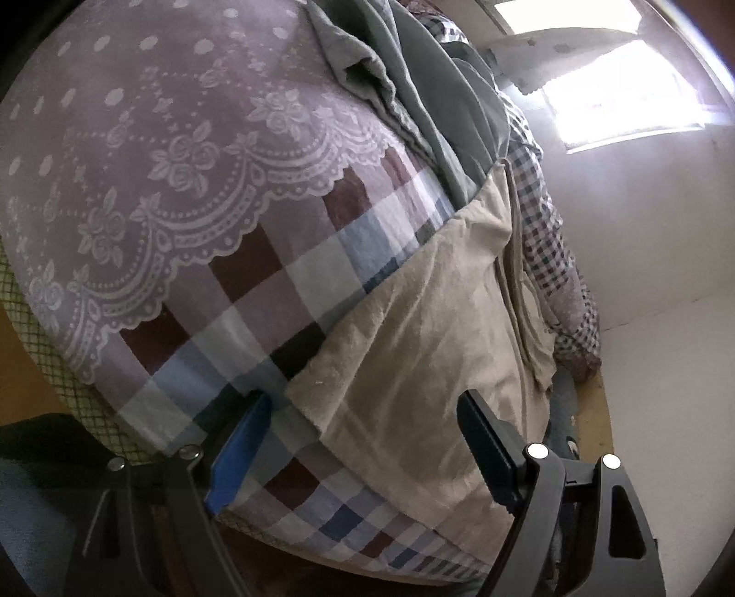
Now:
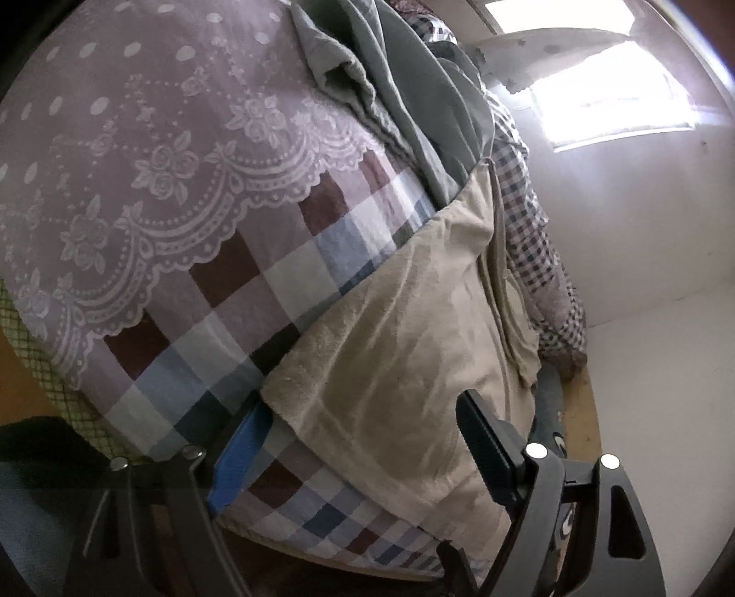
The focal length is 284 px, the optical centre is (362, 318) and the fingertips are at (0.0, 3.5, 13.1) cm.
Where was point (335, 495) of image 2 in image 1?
[352, 496]
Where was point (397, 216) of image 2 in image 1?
[419, 213]
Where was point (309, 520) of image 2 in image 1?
[326, 523]
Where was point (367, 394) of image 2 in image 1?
[391, 396]
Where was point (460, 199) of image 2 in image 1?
[479, 199]
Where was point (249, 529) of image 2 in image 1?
[263, 532]
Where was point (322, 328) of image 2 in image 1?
[351, 327]
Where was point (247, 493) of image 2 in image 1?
[265, 493]
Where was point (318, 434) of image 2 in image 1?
[340, 436]
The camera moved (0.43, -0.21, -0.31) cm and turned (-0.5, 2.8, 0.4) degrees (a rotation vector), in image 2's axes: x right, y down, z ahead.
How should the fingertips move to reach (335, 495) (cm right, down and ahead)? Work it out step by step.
Same point in image 1: (352, 496)
Lens distortion: too large to triangulate
Estimated depth ≈ 14.2 cm
Right of the camera ≈ -1.5 cm
Down from the camera ≈ 10.3 cm
From the fingertips = (right, down, depth) − fingertips = (-1.5, 10.3, 14.2) − (0.0, 3.5, 13.1) = (-1.5, 6.8, 1.1) cm
Between the fingers? no
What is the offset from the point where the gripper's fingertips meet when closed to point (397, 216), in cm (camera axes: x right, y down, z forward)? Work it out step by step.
Same point in image 1: (419, 213)
Lens distortion: small
Corrected for the turn = (419, 213) rotated by (0.5, -2.8, -0.4) degrees = (404, 211)
Disparity in x = 404 − 397 = 7 px, too small to triangulate
Estimated depth ≈ 15.0 cm
Right of the camera ≈ 2.0 cm
Down from the camera ≈ -5.7 cm
From the fingertips = (right, down, depth) − fingertips = (2.0, -5.7, 15.0) − (0.0, 3.5, 13.1) = (2.0, -9.2, 1.9) cm
Between the fingers? no
